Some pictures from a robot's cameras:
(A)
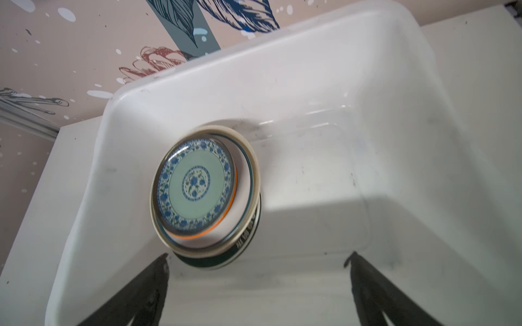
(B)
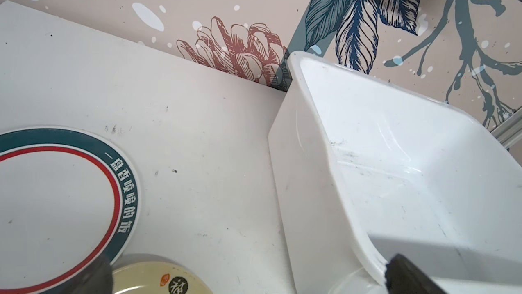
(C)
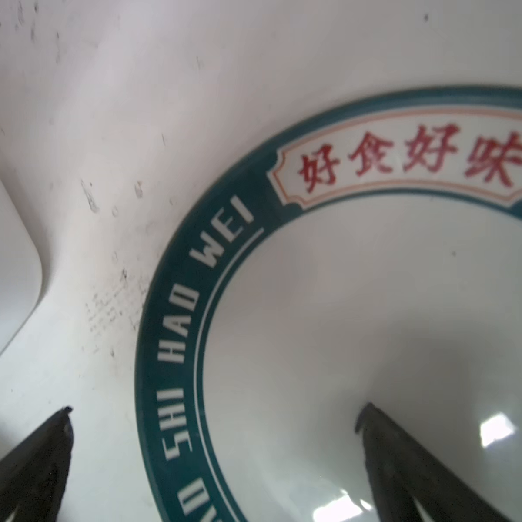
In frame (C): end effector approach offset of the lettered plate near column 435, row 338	1.2 centimetres
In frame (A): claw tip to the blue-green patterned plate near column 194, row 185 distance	23.2 centimetres
